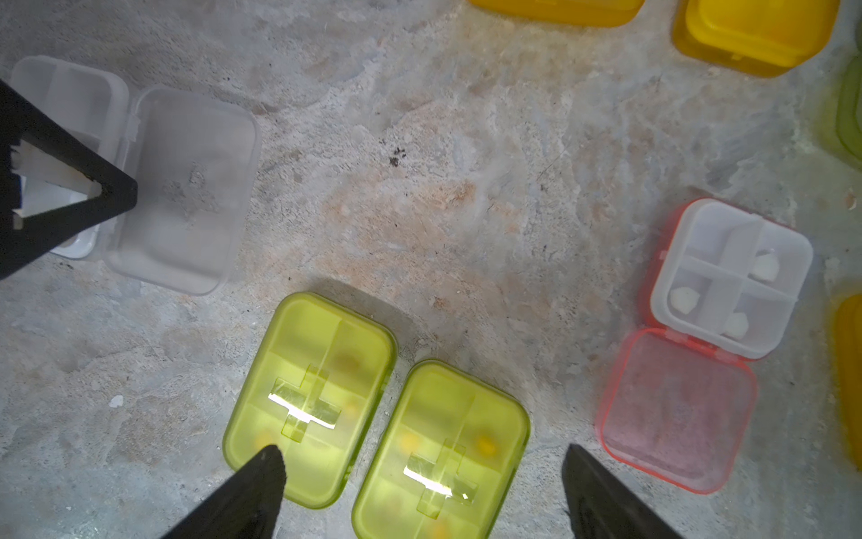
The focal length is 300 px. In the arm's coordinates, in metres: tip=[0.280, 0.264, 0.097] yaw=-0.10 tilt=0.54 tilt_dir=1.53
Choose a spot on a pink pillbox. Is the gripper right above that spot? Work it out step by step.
Pink pillbox: pixel (732, 275)
Going straight down, the gripper lands at: (423, 397)
Offset right in the image ≈ 0.164 m
Offset up in the image ≈ 0.063 m
Image right, in the arm's axes = (cos(yaw), sin(yaw)) = (cos(-0.10), sin(-0.10)) = (0.995, -0.100)
Image up, in the arm's axes = (-sin(yaw), cos(yaw)) = (0.100, 0.995)
Move = offset right × image right + offset up × image up = 0.164 × (0.995, -0.100) + 0.063 × (0.100, 0.995) = (0.169, 0.046) m
Target = tip + move = (0.280, 0.264) + (0.169, 0.046) = (0.449, 0.310) m
Length of the move = √(0.169² + 0.046²) = 0.175 m
Lined up (within 0.02 m)? 0.175 ≥ 0.02, so no
